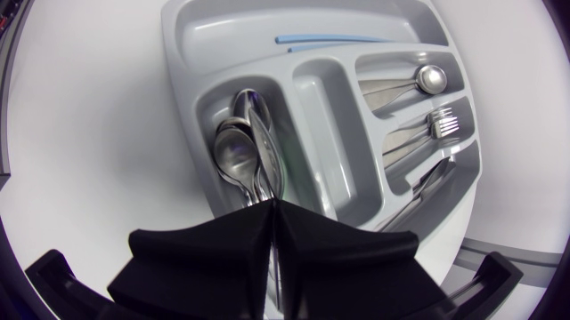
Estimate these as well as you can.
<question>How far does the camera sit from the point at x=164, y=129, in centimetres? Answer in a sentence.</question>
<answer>The point at x=164, y=129 has a depth from the camera of 14.1cm.</answer>
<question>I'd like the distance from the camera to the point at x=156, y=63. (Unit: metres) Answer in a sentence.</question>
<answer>The camera sees the point at x=156, y=63 at a depth of 0.139m.</answer>
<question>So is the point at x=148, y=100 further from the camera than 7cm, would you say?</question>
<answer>Yes.</answer>
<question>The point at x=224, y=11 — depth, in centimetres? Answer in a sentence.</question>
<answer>From the lens, the point at x=224, y=11 is about 14.3cm away.</answer>
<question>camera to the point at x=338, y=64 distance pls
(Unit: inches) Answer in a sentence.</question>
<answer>From the lens, the point at x=338, y=64 is about 5.3in away.</answer>
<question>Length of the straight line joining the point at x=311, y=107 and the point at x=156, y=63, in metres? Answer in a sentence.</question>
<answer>The actual distance between the point at x=311, y=107 and the point at x=156, y=63 is close to 0.139m.</answer>
